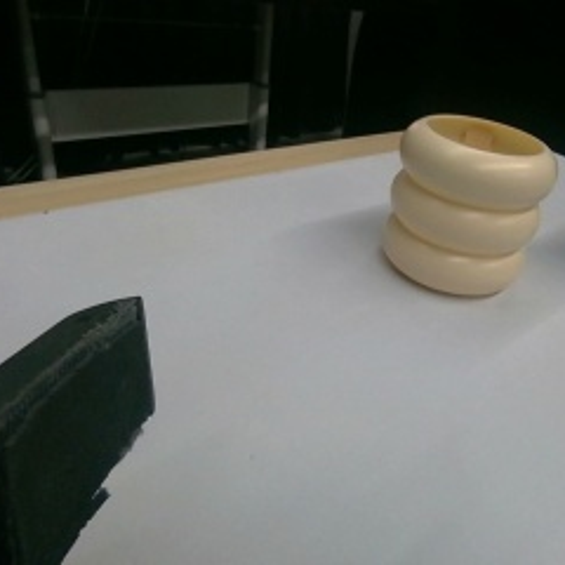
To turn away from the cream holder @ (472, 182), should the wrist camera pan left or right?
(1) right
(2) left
(2) left
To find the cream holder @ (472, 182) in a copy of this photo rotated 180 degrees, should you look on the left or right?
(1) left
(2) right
(1) left
